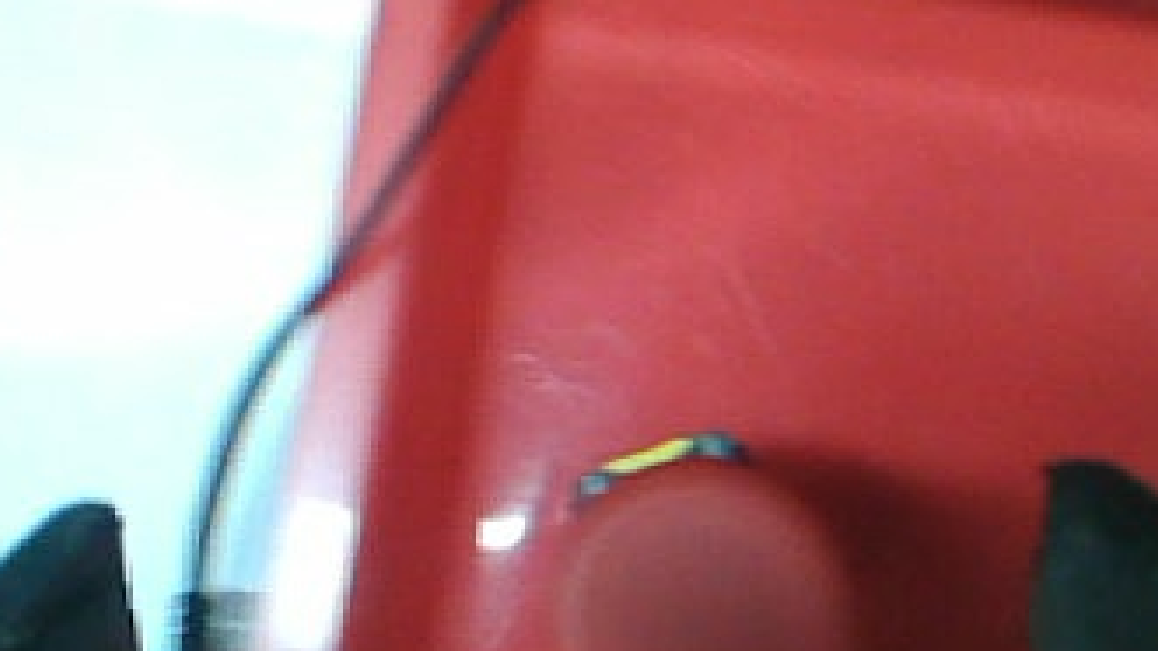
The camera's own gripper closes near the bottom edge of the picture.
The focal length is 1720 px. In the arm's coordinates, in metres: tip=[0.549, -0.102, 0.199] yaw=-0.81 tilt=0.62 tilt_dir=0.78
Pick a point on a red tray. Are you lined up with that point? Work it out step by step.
Red tray: at (925, 208)
Spot straight below the gripper: (623, 616)
Gap right in the picture ≈ 0.052 m
Gap up in the picture ≈ 0.066 m
Picture right, in the arm's axes = (cos(yaw), sin(yaw)) = (cos(-0.81), sin(-0.81)) = (0.689, -0.724)
Picture up, in the arm's axes = (-sin(yaw), cos(yaw)) = (0.724, 0.689)
Move = gap right * picture right + gap up * picture up = 0.052 * (0.689, -0.724) + 0.066 * (0.724, 0.689) = (0.084, 0.008) m
Target = tip + move = (0.549, -0.102) + (0.084, 0.008) = (0.633, -0.094) m
Length of the move = sqrt(0.084^2 + 0.008^2) = 0.084 m
Lined up (within 0.02 m)? 0.084 >= 0.02, so no
